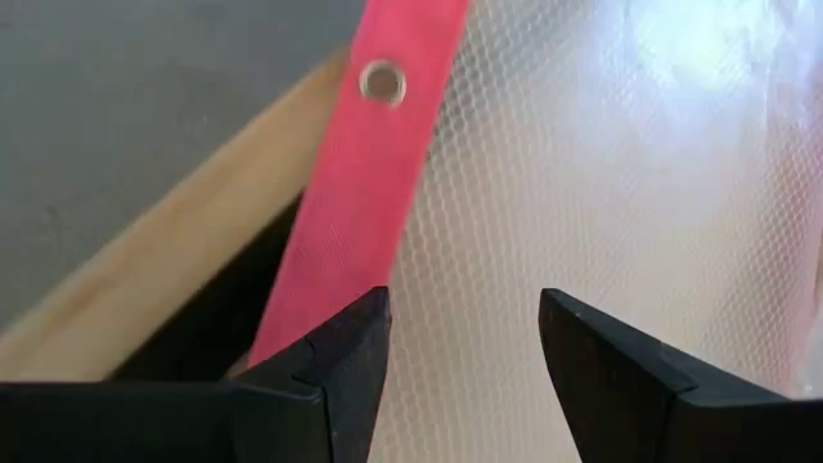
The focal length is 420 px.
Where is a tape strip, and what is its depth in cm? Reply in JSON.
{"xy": [338, 257], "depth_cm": 11.4}
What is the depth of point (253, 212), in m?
0.114
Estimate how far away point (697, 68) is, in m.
0.181
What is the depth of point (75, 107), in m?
0.106
